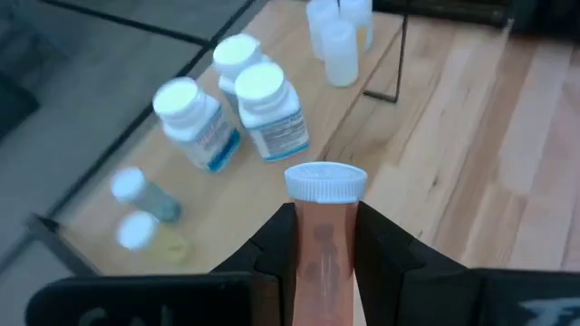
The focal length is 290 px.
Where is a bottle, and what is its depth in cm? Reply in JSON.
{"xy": [270, 110], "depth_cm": 22.6}
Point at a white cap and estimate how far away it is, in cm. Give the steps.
Location: (323, 182)
Opposite edges: (285, 182), (365, 182)
Apparent span = 365 - 285 = 80 px
Real span: about 2.6 cm
Distance = focal length * real span / apparent span = 290 * 2.6 / 80 = 9.4 cm
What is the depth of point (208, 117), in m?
0.25
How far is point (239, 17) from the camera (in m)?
2.29
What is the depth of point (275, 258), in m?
0.07
